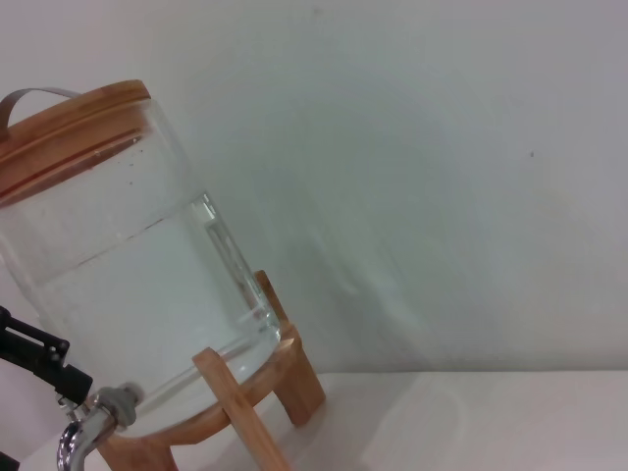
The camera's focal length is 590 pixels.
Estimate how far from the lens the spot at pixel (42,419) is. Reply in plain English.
The depth is 47.6 inches.

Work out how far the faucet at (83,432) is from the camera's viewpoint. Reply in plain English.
Looks like 15.6 inches.

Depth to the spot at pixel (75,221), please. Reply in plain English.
The camera is 15.2 inches from the spot at pixel (75,221).

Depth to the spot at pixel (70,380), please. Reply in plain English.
That's 15.2 inches.

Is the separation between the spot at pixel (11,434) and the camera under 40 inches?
no

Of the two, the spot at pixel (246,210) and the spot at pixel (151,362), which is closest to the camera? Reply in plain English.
The spot at pixel (151,362) is closer to the camera.

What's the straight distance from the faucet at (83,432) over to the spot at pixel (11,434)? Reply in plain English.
Roughly 43.3 inches in a straight line.

